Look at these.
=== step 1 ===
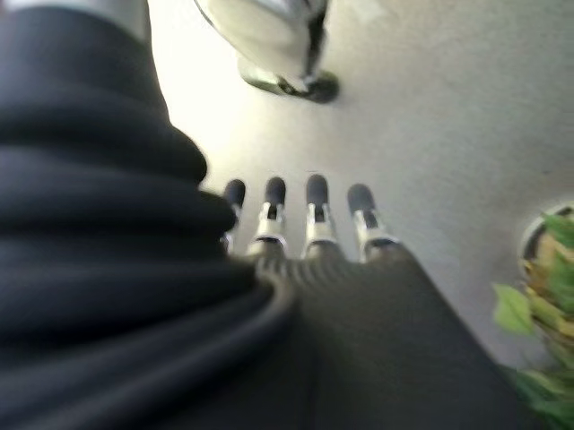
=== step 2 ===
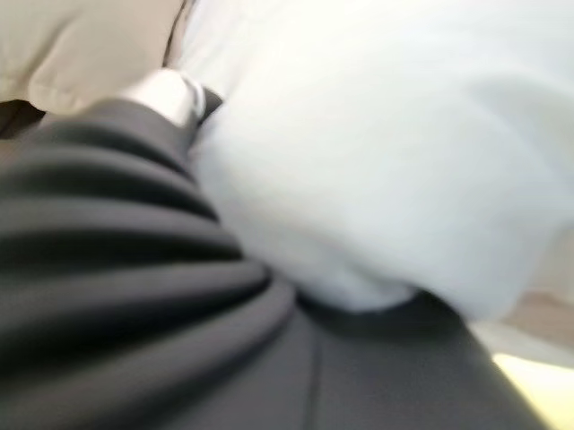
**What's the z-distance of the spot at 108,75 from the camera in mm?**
351 millimetres

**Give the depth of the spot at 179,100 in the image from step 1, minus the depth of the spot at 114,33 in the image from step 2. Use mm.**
194 millimetres

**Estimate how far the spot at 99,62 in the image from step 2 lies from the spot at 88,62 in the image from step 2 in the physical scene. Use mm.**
12 millimetres

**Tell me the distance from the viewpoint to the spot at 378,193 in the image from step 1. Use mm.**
552 millimetres

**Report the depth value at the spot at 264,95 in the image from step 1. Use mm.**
534 millimetres

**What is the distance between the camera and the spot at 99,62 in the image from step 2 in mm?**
347 millimetres

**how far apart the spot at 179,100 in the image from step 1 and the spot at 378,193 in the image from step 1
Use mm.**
425 millimetres

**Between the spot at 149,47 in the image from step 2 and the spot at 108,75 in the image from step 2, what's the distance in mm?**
62 millimetres

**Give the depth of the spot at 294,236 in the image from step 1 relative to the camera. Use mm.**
578 millimetres

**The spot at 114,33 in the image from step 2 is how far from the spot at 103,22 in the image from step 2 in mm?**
15 millimetres

